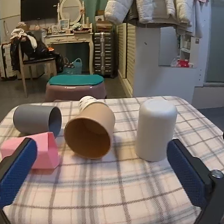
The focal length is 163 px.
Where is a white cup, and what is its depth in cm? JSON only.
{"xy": [155, 129], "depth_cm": 24.9}
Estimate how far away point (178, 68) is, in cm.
128.6
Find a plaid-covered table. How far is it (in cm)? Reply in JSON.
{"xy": [107, 190], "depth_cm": 21.6}
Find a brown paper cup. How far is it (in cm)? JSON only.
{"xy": [90, 128], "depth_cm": 34.5}
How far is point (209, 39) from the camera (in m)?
1.22
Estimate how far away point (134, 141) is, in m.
0.33
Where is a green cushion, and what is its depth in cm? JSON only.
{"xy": [76, 80], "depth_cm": 88.3}
